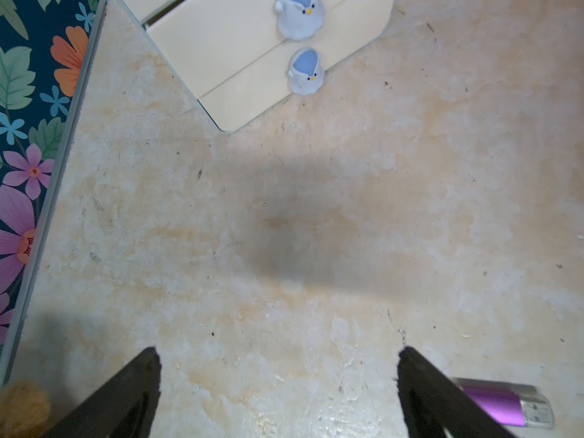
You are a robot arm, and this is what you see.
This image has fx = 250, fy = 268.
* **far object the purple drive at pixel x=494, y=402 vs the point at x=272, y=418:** point at x=272, y=418
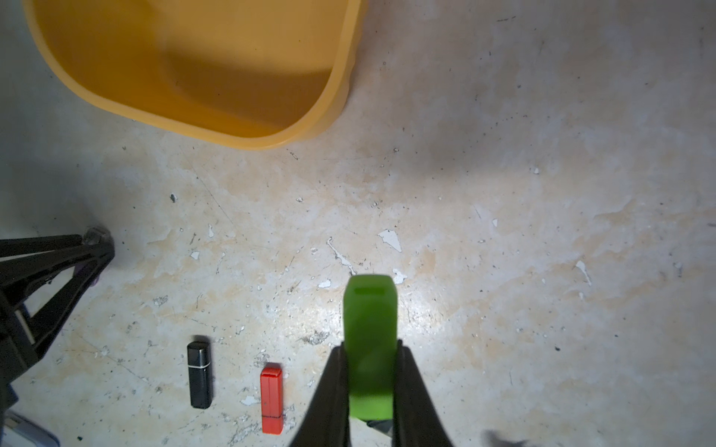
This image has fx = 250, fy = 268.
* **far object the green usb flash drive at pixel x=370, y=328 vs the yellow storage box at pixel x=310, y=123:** yellow storage box
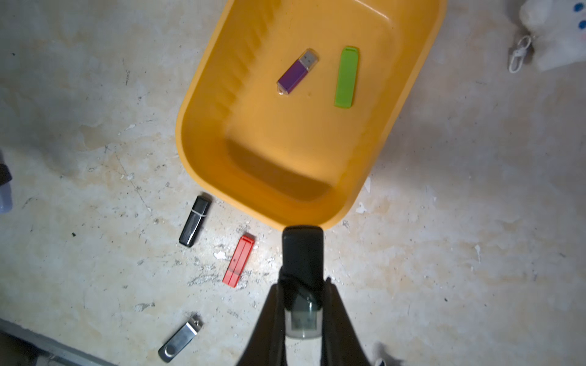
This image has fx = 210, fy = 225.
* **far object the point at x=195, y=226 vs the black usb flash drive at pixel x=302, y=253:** point at x=195, y=226
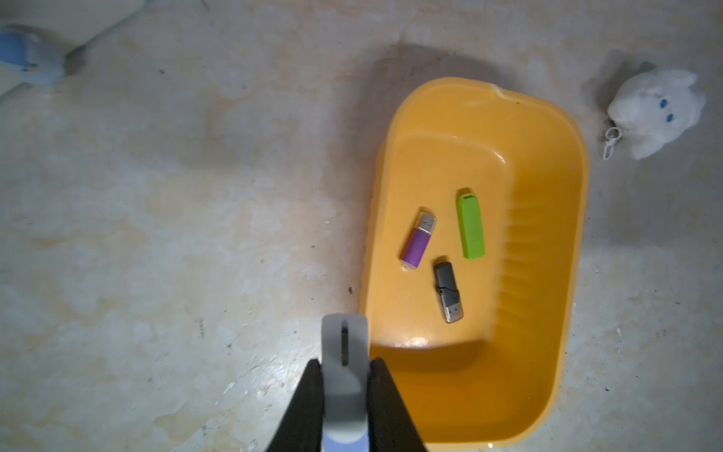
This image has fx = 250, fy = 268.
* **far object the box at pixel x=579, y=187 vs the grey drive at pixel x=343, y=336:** box
